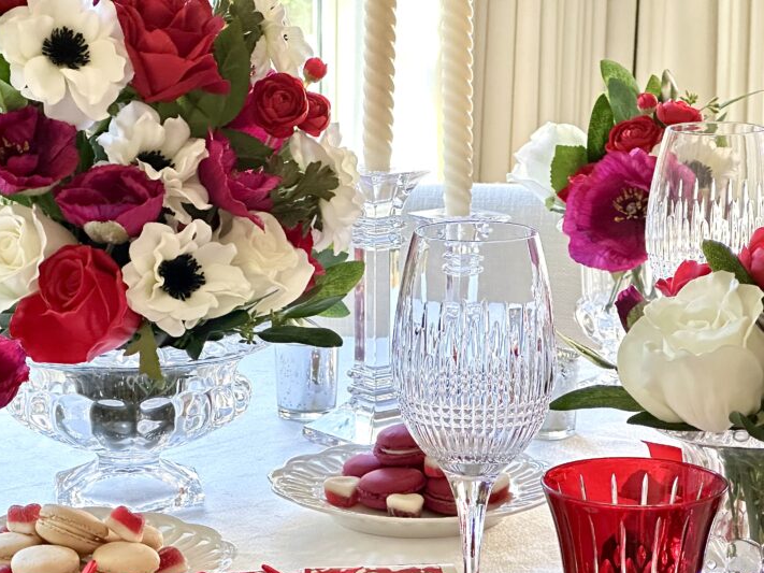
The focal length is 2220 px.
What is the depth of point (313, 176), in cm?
133.9
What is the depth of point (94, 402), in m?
1.384
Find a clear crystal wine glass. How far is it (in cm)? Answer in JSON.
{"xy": [477, 401], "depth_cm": 110.0}
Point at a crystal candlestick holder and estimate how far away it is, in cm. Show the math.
Location: (371, 312)
Edge pixels: (354, 442), (391, 173)
Span in the image = √((391 − 354)² + (442 − 173)²) = 272 px
Physical span ≈ 19.5 cm
Distance from the camera = focal length × physical span / span in the image = 2220 × 19.5 / 272 = 159.2 cm
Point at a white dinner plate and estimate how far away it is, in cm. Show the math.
Location: (380, 524)
Edge pixels: (272, 489), (538, 504)
Span in the image = √((538 − 272)² + (504 − 489)²) = 266 px
Physical span ≈ 16.9 cm
Distance from the camera = focal length × physical span / span in the image = 2220 × 16.9 / 266 = 141.0 cm
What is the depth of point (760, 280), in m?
1.107
